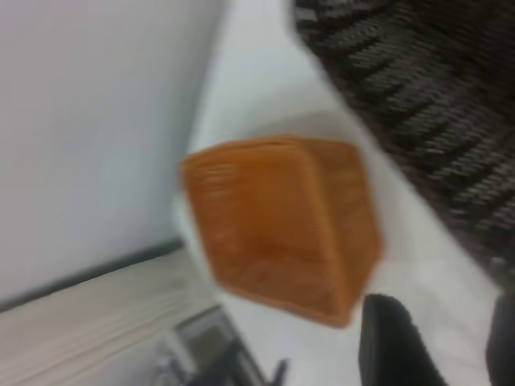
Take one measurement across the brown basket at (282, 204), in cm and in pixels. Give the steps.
Actual size: about 19.8 cm
Edges: (265, 138), (308, 317)
Size in the image = sqrt((308 - 265)^2 + (317 - 138)^2) = 184 px
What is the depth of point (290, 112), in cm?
54.9
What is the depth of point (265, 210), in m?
0.681
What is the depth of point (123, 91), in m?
0.659
